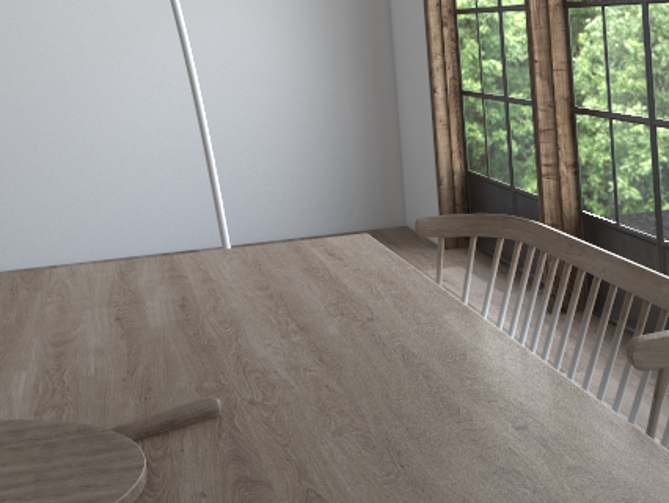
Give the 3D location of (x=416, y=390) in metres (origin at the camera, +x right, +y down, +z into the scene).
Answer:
(0.12, 0.20, 2.05)

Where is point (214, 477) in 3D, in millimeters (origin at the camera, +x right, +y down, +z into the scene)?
(-144, 272, 1752)

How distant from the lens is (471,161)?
7.32m

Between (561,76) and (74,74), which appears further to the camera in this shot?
(74,74)

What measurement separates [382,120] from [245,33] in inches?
38.2

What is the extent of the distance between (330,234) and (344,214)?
148 mm

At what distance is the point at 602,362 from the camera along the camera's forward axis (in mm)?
4976

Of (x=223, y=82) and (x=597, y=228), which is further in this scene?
(x=223, y=82)

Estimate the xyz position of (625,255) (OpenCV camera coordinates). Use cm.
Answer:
(111, 2, 527)

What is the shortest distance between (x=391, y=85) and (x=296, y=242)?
495cm

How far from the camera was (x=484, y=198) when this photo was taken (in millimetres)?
7164

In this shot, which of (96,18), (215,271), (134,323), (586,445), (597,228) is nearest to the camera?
(586,445)

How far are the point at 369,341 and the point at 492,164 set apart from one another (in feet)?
15.3

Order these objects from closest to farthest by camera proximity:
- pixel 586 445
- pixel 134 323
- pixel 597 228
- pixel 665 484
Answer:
pixel 665 484 < pixel 586 445 < pixel 134 323 < pixel 597 228

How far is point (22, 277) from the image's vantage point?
3.30m

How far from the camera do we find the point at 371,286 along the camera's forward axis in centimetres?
283

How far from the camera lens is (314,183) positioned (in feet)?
27.2

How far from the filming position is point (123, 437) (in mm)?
1884

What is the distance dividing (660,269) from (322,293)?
244 cm

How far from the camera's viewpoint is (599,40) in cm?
526

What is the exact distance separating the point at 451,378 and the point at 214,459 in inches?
17.1

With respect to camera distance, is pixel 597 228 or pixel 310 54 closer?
pixel 597 228

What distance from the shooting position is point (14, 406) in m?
2.17
